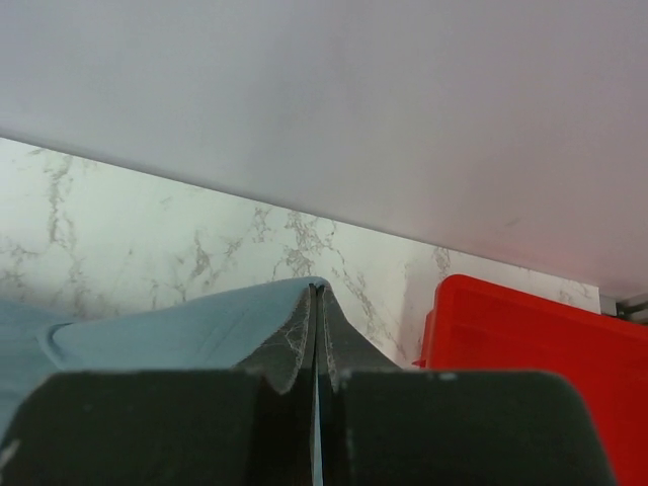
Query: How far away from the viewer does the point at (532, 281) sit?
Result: 45 cm.
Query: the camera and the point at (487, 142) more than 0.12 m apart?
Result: Yes.
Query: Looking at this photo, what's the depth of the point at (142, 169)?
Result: 44 cm.
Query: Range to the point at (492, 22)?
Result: 22 cm.
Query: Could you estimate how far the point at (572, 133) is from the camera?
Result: 27 cm.
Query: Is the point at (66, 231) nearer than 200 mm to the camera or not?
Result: No.
